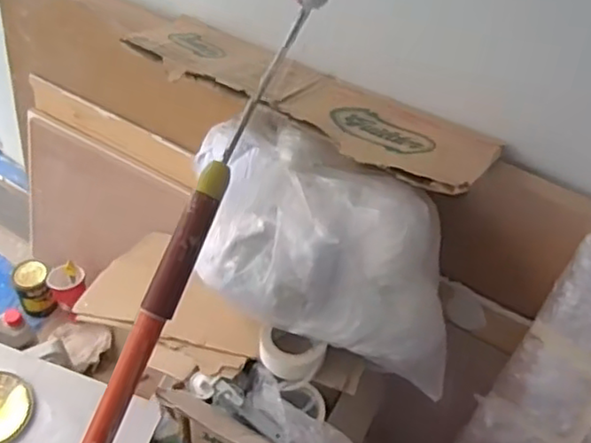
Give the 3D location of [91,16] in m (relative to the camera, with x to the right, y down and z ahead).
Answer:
(-0.471, -0.475, 1.470)

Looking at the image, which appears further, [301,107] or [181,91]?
[181,91]

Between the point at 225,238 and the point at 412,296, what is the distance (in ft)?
1.005

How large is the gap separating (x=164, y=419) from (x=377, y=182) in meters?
0.692

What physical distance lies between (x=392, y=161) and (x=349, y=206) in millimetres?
108

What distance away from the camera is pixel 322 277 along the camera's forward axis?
1.051 metres

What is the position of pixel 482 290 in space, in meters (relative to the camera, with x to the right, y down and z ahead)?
(0.347, 0.129, 1.264)

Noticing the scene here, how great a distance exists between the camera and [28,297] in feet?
5.545

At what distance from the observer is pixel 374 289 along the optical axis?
1.028 metres

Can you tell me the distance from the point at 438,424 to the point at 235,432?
0.579 meters

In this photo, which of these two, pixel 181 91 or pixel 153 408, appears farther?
pixel 181 91

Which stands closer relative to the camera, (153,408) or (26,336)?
(153,408)

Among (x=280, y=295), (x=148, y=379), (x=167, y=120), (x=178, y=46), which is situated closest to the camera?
(x=280, y=295)

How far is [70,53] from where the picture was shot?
1.526 m

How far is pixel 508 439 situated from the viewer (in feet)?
3.980

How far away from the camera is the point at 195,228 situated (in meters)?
0.465

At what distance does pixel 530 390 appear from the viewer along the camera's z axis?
45.67 inches

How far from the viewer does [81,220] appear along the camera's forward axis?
1.704m

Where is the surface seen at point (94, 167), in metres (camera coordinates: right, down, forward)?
(-0.517, -0.140, 1.628)

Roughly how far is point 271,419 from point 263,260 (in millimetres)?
256

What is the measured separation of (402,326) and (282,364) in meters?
0.208

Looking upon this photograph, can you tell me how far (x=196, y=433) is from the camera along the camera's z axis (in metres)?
1.213

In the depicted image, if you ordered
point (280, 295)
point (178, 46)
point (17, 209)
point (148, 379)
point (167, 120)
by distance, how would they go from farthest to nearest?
point (17, 209) → point (167, 120) → point (148, 379) → point (178, 46) → point (280, 295)
